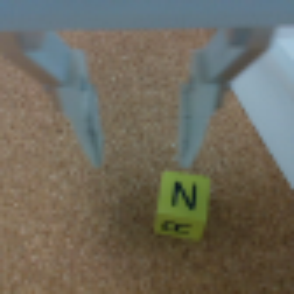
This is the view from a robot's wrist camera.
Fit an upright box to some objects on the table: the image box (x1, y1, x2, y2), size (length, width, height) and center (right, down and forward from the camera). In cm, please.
- yellow letter cube: [154, 172, 210, 242], [3.6, 3.5, 3.3], [2.5, 4.3, 26.8] cm

